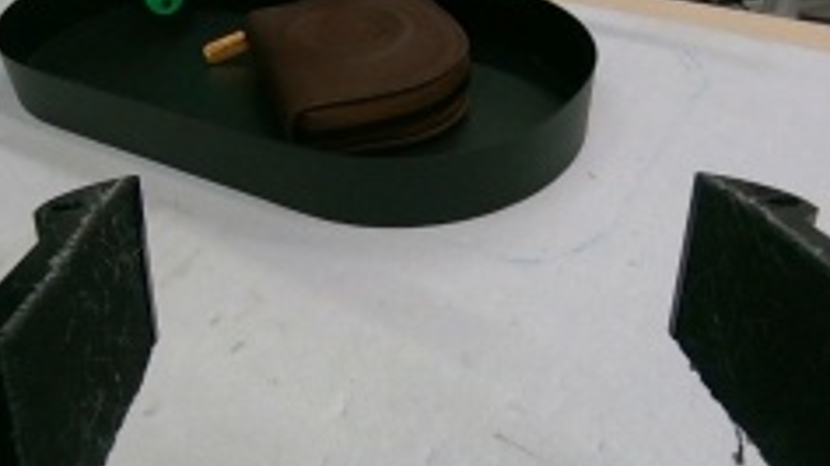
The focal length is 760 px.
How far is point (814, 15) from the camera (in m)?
1.694
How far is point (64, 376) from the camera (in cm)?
8.2
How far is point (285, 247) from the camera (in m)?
0.269
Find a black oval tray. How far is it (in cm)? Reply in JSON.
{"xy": [68, 47], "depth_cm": 40.5}
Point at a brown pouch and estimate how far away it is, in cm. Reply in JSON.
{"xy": [355, 47], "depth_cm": 31.4}
